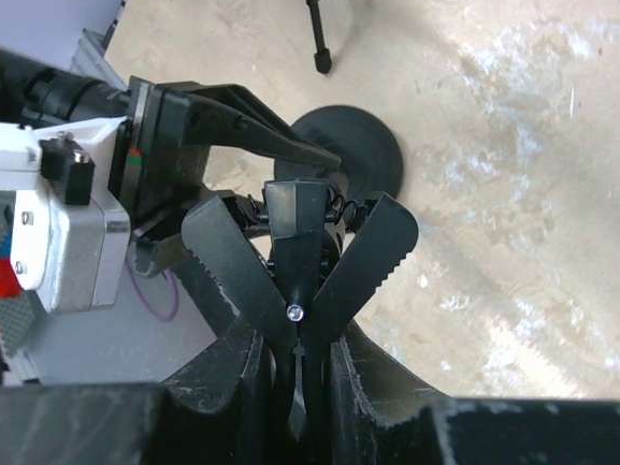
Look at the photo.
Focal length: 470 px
<question>I want to know how far the surface at (x=301, y=406) is from the camera.</question>
<answer>10.7 centimetres, roughly.</answer>
<question>closer one? the surface at (x=460, y=270) / the surface at (x=365, y=28)</question>
<answer>Closer: the surface at (x=460, y=270)</answer>
<question>How far away from the viewer does the surface at (x=254, y=48) sit?</question>
<answer>51.5 centimetres.</answer>
